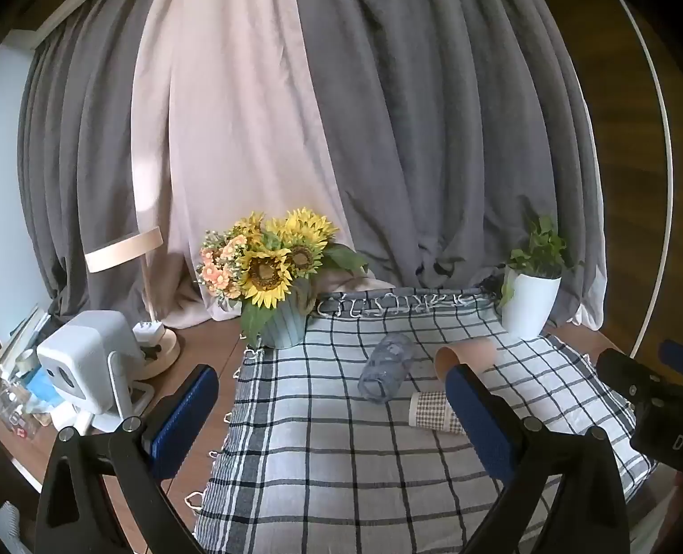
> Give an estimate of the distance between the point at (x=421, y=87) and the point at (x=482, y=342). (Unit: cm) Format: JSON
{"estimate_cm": 53.9}
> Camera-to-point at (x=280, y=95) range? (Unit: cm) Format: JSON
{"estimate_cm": 48.5}
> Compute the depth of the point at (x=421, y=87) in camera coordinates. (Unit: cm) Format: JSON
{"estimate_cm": 48.0}
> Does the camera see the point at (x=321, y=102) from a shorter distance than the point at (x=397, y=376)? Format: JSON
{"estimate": false}
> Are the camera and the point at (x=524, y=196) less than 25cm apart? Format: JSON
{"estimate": false}
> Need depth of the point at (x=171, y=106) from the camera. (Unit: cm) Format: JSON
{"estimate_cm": 46.2}
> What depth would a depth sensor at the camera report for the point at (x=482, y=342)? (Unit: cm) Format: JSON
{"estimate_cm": 44.2}
